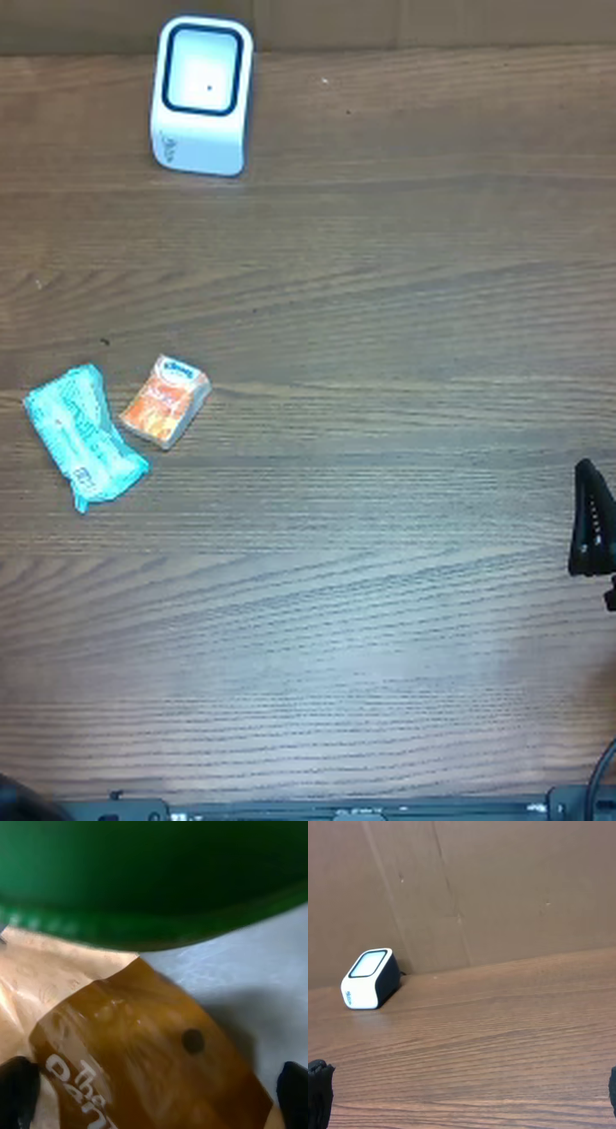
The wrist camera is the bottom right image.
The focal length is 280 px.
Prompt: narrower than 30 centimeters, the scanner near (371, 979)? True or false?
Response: true

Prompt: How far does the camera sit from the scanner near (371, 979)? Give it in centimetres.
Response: about 55.5 centimeters

